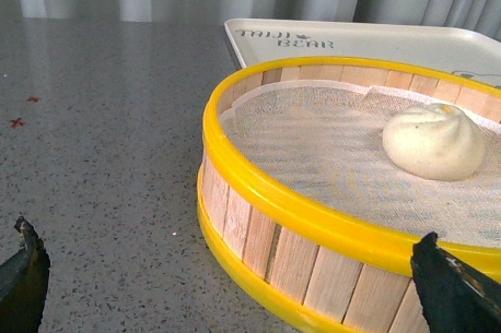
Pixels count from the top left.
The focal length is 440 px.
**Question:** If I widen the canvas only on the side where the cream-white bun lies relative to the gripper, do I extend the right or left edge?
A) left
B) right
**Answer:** B

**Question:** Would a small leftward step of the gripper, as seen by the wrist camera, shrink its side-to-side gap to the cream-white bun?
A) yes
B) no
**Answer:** B

